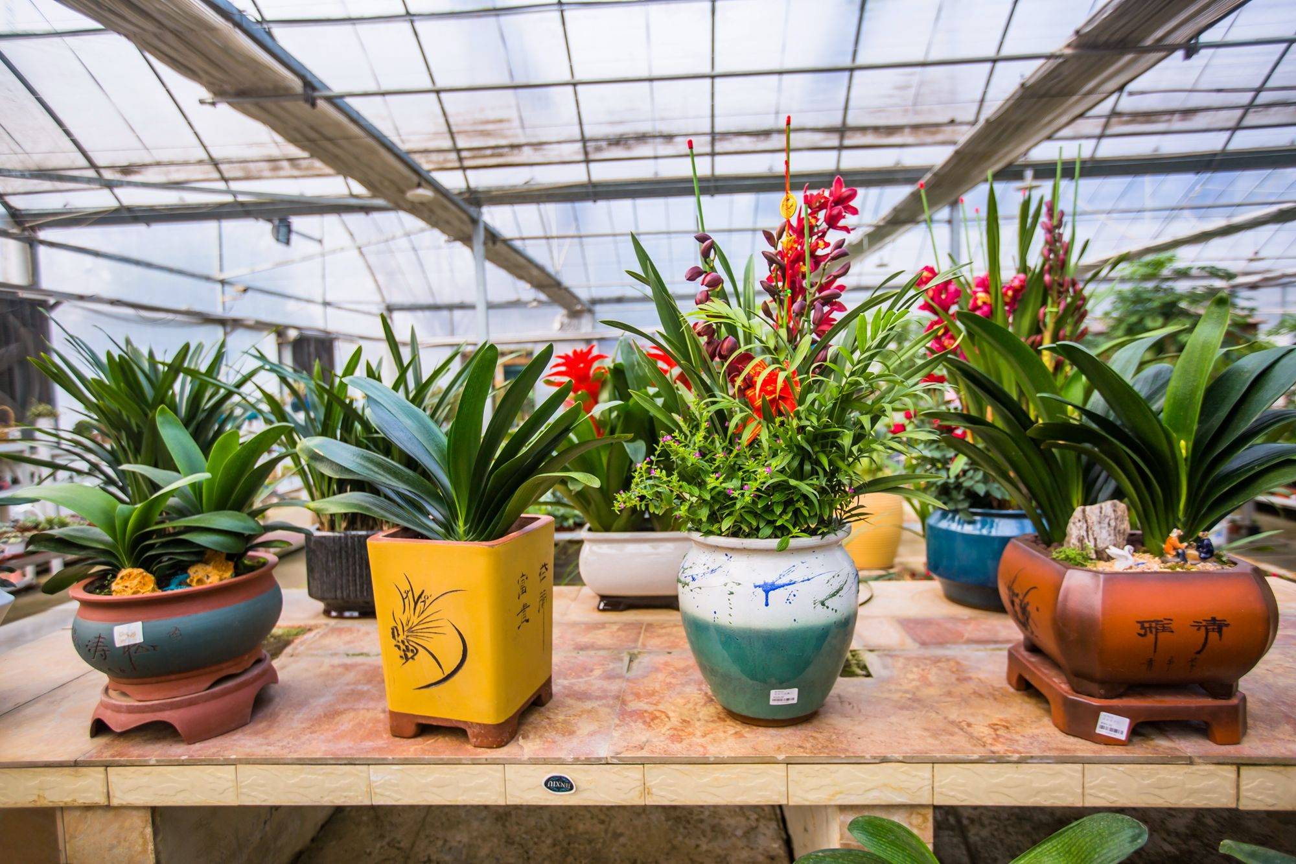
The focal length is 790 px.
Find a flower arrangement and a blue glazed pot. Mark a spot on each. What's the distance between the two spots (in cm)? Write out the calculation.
Flower arrangement: at (779, 384), depth: about 94.2 cm
Blue glazed pot: at (176, 632), depth: about 101.6 cm
Offset in the image plane: about 82.6 cm
Depth offset = 101.6 - 94.2 = 7.4 cm
Distance = sqrt(offset in the image plane^2 + depth offset^2) = sqrt(82.6^2 + 7.4^2) = 82.9 cm
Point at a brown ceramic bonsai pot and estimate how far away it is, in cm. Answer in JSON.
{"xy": [1139, 621], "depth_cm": 91.2}
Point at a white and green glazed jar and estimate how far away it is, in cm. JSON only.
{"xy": [768, 620], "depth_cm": 95.1}
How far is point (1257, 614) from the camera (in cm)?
89.9
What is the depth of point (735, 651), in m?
0.974
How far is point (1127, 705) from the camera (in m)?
0.954
